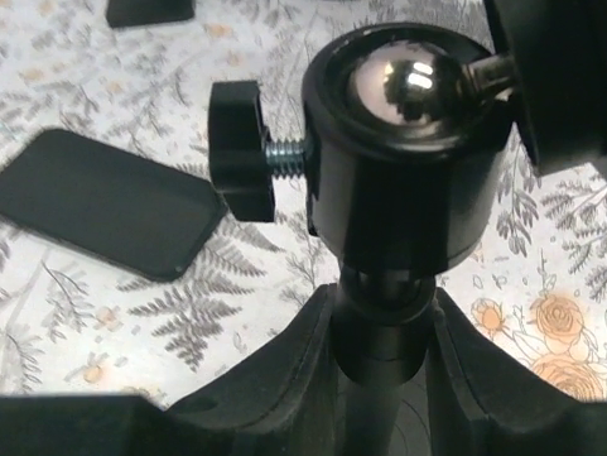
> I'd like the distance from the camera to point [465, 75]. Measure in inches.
around 3 inches
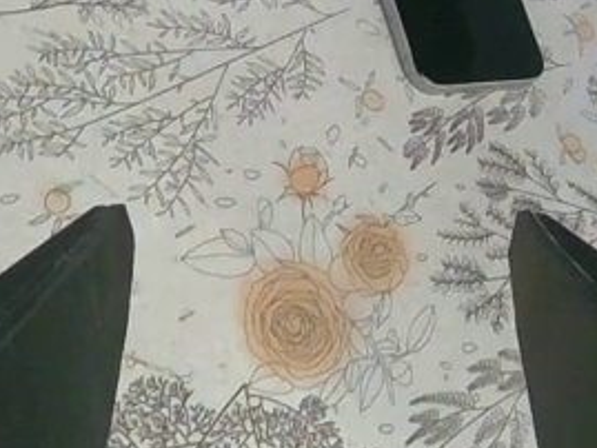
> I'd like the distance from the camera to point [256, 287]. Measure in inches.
around 13 inches
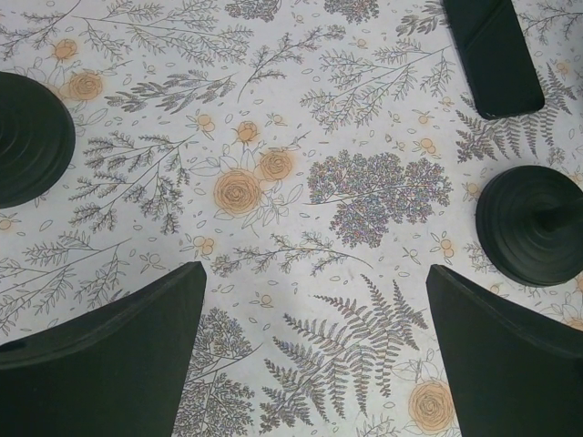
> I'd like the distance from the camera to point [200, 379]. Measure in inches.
around 12 inches
